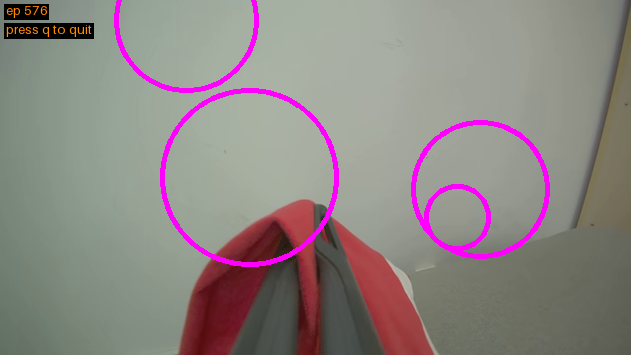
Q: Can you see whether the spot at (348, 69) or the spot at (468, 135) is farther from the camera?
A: spot at (468, 135)
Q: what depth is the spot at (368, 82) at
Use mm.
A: 569
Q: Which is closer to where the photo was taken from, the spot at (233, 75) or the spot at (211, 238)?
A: spot at (233, 75)
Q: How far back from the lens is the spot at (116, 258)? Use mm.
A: 550
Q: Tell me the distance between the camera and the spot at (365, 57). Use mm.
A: 552
